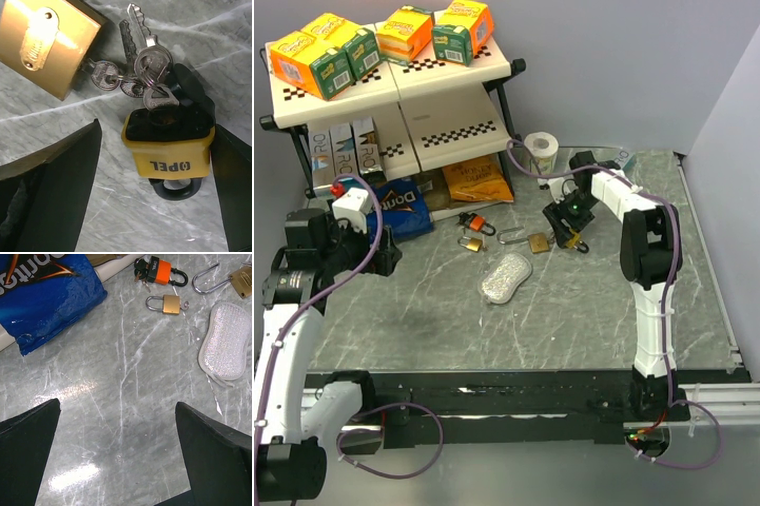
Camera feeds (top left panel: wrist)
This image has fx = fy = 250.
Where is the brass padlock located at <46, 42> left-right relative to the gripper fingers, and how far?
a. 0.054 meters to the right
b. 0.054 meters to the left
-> b.
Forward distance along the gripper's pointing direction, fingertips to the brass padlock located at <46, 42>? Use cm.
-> 2.1 centimeters.
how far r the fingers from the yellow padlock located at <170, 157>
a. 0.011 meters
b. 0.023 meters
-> b.
